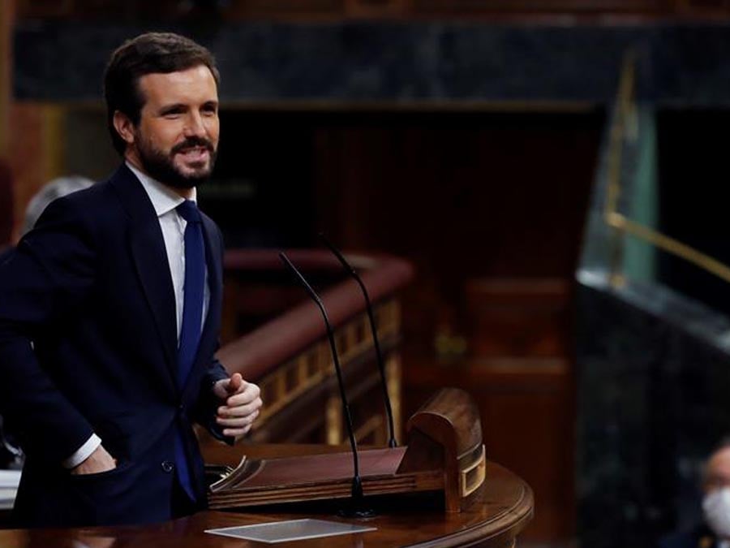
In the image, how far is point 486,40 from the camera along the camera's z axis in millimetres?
19418

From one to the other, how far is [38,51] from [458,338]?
382 cm

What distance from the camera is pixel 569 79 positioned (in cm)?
1935

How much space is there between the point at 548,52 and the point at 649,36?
19.6 inches

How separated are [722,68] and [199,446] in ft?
41.2

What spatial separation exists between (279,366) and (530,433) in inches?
472

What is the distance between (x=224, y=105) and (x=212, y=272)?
43.9 ft

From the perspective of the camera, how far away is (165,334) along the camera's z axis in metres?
6.33

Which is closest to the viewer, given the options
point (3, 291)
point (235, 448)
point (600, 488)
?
point (3, 291)

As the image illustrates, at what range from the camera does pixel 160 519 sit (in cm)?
634

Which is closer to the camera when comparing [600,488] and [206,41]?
[600,488]

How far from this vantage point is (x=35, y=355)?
6.20 metres

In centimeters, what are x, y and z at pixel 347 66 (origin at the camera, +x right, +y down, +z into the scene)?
(-8, -99, 1953)

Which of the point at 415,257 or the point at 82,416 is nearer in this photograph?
the point at 82,416

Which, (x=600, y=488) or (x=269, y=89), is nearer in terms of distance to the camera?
(x=600, y=488)

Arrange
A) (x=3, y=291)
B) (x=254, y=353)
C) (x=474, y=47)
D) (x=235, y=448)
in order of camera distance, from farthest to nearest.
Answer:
(x=474, y=47)
(x=254, y=353)
(x=235, y=448)
(x=3, y=291)

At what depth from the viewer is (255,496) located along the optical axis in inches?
249

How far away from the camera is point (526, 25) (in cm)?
1945

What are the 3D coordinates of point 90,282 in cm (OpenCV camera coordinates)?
(-42, 1, 621)

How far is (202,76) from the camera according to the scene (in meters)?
6.32

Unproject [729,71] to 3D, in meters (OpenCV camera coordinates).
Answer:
(1.70, -0.94, 19.14)

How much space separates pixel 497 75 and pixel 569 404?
3.36m

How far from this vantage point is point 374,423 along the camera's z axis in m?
13.4
